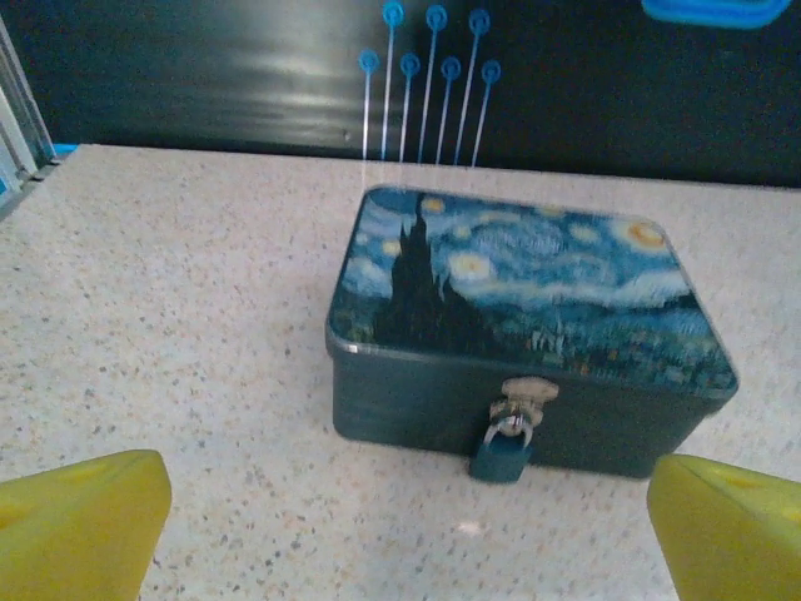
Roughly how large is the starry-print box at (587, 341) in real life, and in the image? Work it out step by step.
True span ~ 17.2 cm
Edge pixels: (331, 308), (727, 359)
Span in pixels = sqrt((727 - 331)**2 + (359 - 308)**2) = 399 px
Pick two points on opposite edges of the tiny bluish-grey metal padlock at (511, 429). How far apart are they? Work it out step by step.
True span ~ 2.0 cm
Edge pixels: (490, 421), (531, 438)
Span in pixels = sqrt((531 - 490)**2 + (438 - 421)**2) = 44 px
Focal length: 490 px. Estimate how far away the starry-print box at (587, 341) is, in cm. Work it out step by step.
Distance = focal length * true span / span in pixels = 490 * 17.2 / 399 = 21.1 cm
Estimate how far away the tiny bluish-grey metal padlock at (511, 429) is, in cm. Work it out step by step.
Distance = focal length * true span / span in pixels = 490 * 2.0 / 44 = 22.3 cm
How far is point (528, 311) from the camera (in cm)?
21.8
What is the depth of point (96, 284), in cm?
31.4
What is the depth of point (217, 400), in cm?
25.7
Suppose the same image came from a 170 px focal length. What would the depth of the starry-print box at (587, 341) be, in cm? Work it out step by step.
Distance = focal length * true span / span in pixels = 170 * 17.2 / 399 = 7.3 cm
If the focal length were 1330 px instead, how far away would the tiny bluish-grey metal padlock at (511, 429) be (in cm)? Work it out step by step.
Distance = focal length * true span / span in pixels = 1330 * 2.0 / 44 = 60.5 cm
